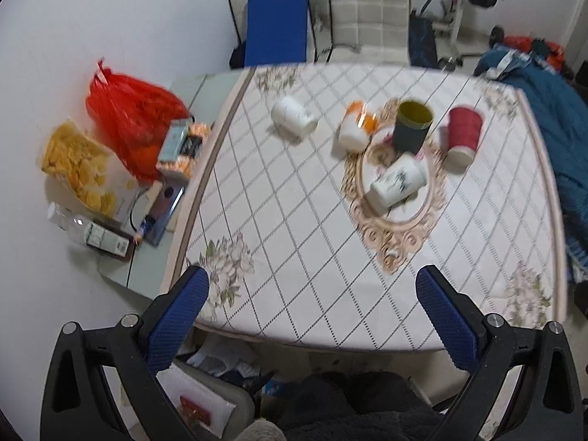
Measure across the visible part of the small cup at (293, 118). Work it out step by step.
Actual size ≈ 6.2 cm
Opposite edges: (286, 129), (302, 105)
Size in pixels = sqrt((302 - 286)^2 + (129 - 105)^2) = 29 px
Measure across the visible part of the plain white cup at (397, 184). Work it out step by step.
Actual size ≈ 6.1 cm
Opposite edges: (385, 170), (408, 195)
Size in pixels = sqrt((408 - 385)^2 + (195 - 170)^2) = 34 px
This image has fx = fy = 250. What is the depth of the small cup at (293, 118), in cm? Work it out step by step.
Depth = focal length * actual size / size in pixels = 250 * 6.2 / 29 = 53.4 cm
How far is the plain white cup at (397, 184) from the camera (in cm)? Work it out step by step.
Depth = focal length * actual size / size in pixels = 250 * 6.1 / 34 = 44.9 cm
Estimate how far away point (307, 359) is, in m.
0.93
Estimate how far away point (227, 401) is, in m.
0.54
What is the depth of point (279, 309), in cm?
40.9
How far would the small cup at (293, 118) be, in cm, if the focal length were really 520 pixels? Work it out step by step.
Depth = focal length * actual size / size in pixels = 520 * 6.2 / 29 = 111.2 cm
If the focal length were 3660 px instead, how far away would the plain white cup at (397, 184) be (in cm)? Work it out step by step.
Depth = focal length * actual size / size in pixels = 3660 * 6.1 / 34 = 656.6 cm
